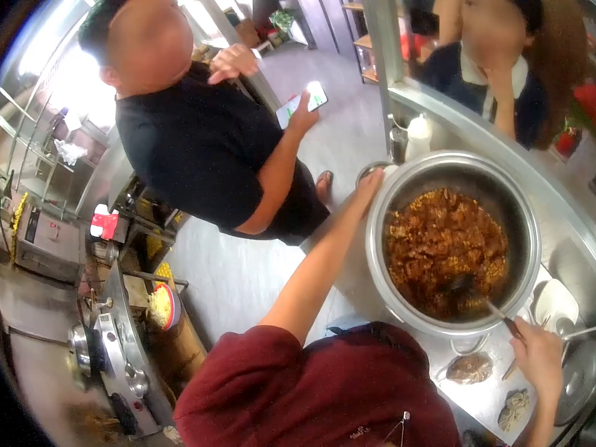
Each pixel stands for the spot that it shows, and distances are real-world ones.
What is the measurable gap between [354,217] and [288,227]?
42.3 centimetres

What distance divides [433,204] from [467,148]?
17.6 cm

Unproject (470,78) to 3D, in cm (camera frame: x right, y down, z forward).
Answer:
(36.7, -32.6, 31.9)

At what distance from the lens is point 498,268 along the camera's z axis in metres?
0.37

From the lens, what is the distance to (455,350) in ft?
1.46

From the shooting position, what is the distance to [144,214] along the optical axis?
1.74 metres

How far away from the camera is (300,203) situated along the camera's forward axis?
2.858ft

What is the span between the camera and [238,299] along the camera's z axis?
1.61 m

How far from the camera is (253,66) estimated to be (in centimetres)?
43.5

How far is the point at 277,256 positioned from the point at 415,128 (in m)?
1.34

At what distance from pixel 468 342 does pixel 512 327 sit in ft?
1.12

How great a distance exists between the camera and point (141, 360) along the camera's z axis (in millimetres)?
845

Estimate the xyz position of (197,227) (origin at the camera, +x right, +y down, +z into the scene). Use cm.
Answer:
(-93.9, 3.5, 198.2)

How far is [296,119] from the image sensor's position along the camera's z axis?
53.1 centimetres

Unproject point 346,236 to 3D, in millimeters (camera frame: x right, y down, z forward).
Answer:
(92, 24, 424)

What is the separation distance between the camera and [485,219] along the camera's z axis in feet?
1.38

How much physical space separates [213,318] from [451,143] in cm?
189.3

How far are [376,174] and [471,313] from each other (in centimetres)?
40.9
